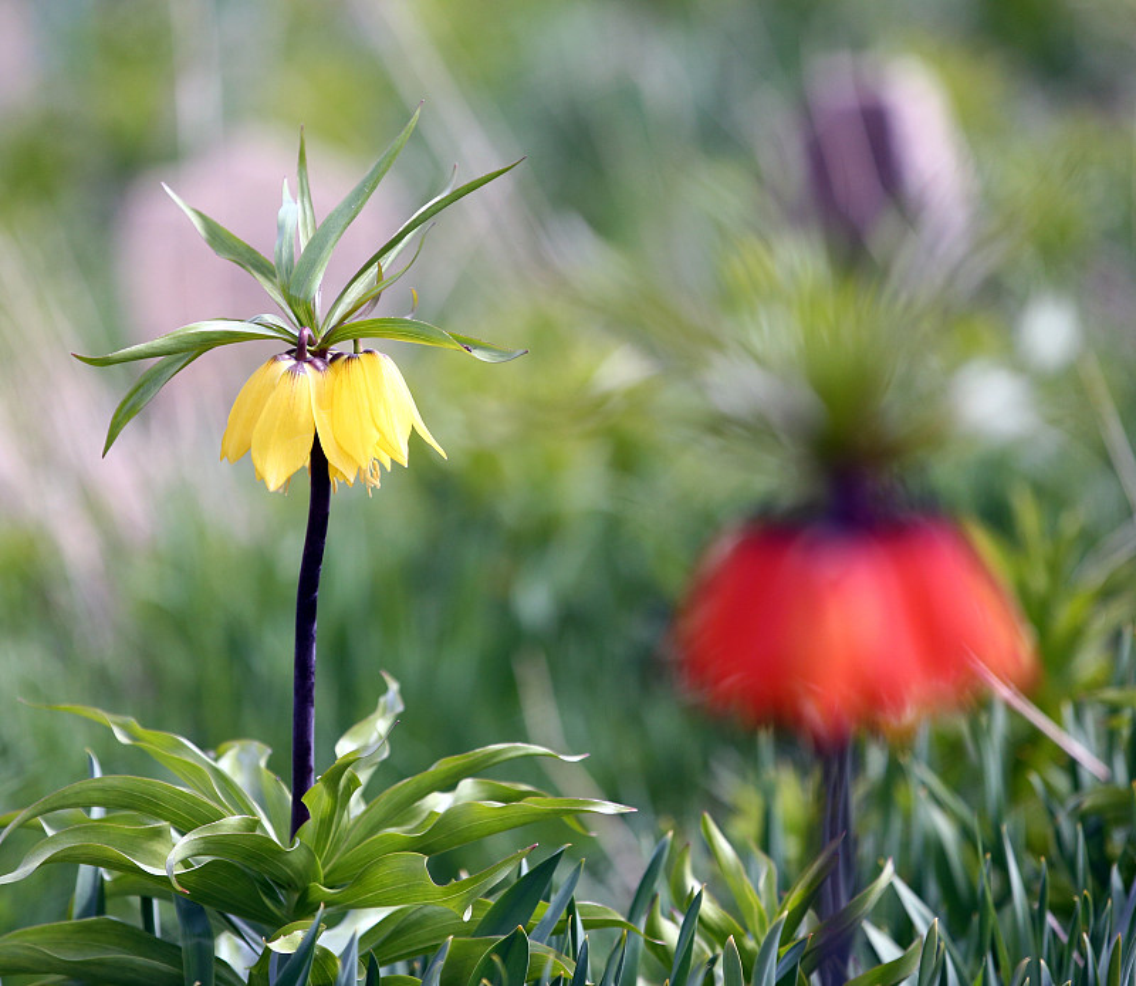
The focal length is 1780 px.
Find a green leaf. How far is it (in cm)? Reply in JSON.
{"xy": [463, 829], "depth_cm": 57.6}
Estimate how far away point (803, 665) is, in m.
0.645
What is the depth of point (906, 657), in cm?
63.9
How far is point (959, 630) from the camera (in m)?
0.643
